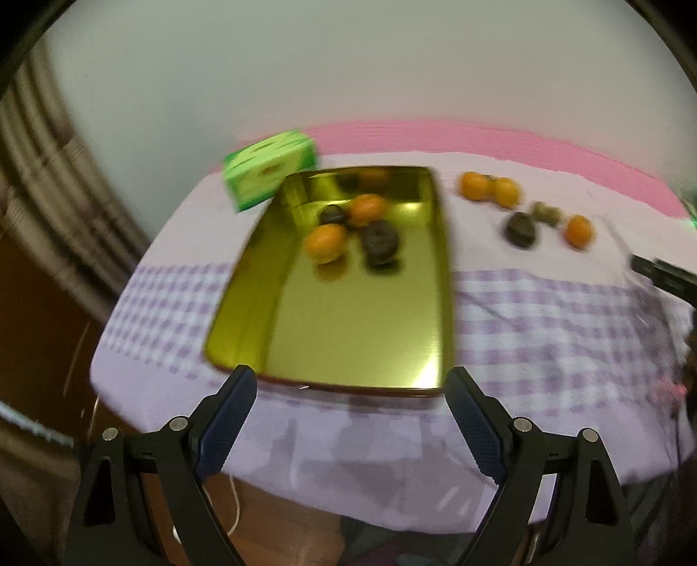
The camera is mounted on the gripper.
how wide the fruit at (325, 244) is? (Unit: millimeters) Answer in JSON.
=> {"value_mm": 42}
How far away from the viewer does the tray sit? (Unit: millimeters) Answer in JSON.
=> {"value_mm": 229}
